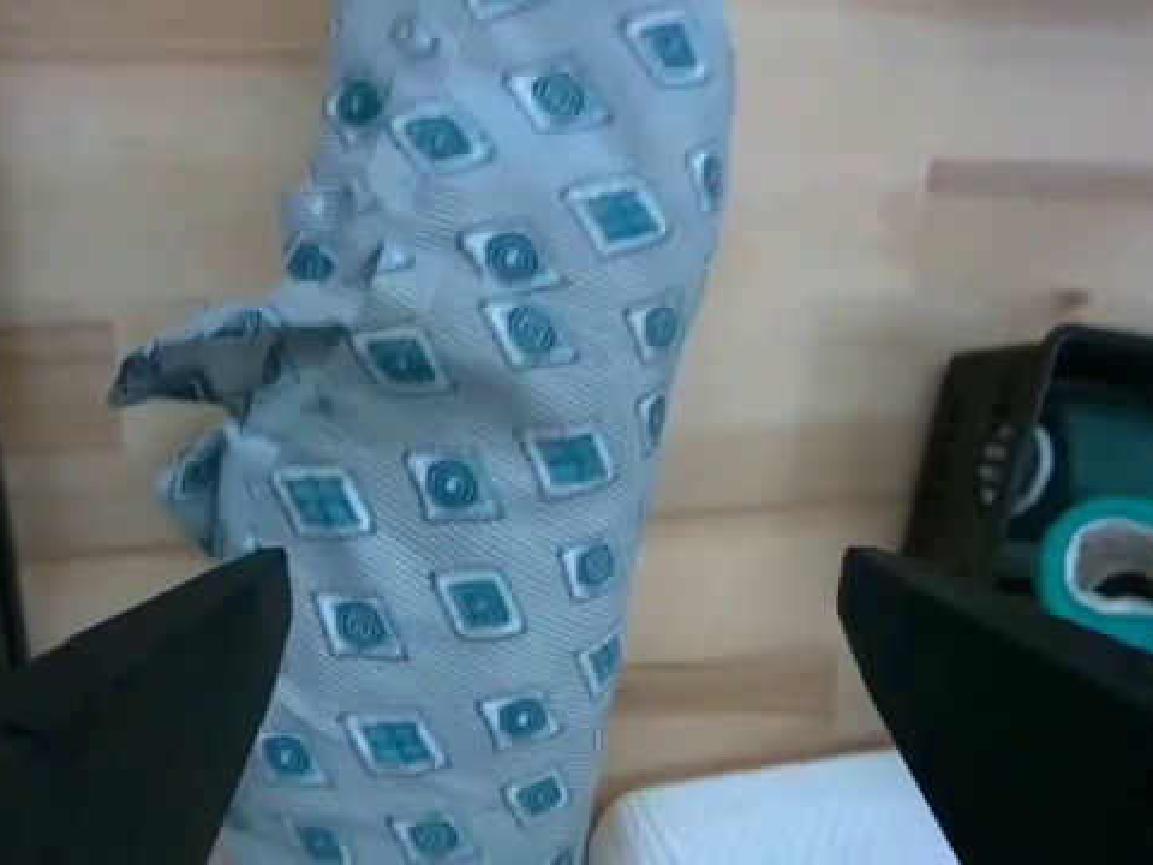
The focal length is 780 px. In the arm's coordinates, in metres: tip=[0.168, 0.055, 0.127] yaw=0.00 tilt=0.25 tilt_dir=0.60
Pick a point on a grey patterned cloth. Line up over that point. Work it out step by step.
Grey patterned cloth: at (440, 376)
Going straight down, the gripper lands at: (486, 467)
Error right in the picture ≈ -0.010 m
Error up in the picture ≈ 0.021 m
Picture right, in the arm's axes = (cos(yaw), sin(yaw)) = (cos(0.00), sin(0.00)) = (1.000, 0.000)
Picture up, in the arm's axes = (-sin(yaw), cos(yaw)) = (0.000, 1.000)
Move = error right × picture right + error up × picture up = -0.010 × (1.000, 0.000) + 0.021 × (0.000, 1.000) = (-0.010, 0.021) m
Target = tip + move = (0.168, 0.055) + (-0.010, 0.021) = (0.158, 0.076) m
Distance to move = √((-0.010)² + 0.021²) = 0.023 m
Lined up to begin with (within 0.02 m)? 0.023 ≥ 0.02, so no
